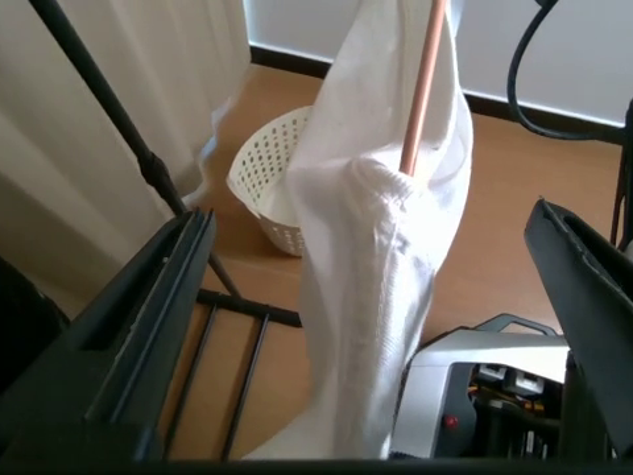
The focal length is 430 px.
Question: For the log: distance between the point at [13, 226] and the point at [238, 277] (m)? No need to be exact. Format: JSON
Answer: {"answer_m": 0.7}

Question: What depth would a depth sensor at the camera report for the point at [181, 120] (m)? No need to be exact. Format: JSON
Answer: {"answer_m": 1.2}

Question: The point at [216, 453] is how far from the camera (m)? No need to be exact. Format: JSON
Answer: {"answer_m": 1.2}

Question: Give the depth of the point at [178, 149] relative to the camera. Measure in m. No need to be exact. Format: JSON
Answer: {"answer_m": 1.2}

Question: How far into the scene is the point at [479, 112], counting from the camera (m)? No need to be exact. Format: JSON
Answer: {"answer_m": 1.6}

